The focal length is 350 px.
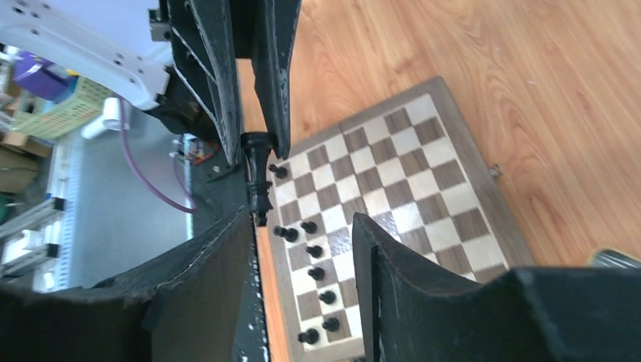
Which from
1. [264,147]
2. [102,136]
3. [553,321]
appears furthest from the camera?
[102,136]

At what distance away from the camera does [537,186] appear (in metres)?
0.378

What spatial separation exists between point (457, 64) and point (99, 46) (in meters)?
0.464

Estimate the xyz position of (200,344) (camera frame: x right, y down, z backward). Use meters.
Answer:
(-0.028, 0.038, -0.082)

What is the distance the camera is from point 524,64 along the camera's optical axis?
0.423 metres

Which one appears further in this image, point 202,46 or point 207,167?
point 207,167

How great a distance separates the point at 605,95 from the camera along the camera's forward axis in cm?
37.5

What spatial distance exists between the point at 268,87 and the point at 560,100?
0.369 meters

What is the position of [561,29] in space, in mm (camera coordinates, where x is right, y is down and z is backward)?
(286, -180, -415)

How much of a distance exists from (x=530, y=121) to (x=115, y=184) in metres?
0.752

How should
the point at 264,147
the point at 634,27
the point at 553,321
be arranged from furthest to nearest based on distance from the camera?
the point at 634,27, the point at 264,147, the point at 553,321

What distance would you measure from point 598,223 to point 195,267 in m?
0.399

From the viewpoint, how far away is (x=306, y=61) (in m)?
0.589

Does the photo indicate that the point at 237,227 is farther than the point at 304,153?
No

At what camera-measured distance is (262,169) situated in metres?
0.170

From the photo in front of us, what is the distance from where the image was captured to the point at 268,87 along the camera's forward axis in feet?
0.568

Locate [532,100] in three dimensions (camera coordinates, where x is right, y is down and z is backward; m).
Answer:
(0.245, -0.093, -0.407)

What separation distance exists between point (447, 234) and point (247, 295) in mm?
291

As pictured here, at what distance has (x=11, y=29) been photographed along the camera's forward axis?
14.47 inches

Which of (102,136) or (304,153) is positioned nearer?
(304,153)

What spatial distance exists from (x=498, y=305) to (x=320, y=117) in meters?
0.514

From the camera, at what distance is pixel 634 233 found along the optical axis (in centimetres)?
33.1

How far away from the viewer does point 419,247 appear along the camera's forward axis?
391 millimetres
